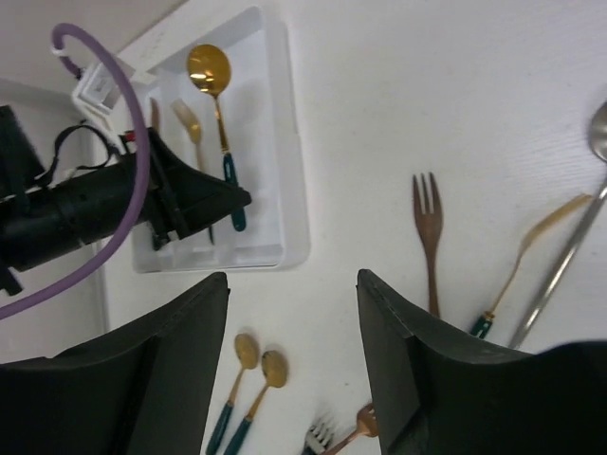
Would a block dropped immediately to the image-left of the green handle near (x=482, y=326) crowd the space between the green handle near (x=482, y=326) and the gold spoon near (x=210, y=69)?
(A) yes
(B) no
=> (A) yes
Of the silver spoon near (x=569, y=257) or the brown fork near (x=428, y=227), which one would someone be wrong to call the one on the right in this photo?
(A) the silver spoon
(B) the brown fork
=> (B) the brown fork
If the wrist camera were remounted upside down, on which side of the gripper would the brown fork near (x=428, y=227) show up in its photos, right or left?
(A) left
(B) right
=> (A) left
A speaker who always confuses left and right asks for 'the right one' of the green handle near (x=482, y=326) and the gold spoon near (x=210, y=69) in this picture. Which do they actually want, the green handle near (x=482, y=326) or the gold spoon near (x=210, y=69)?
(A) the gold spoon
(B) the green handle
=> (A) the gold spoon
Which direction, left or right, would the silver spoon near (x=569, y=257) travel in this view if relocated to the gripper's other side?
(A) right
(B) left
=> (B) left
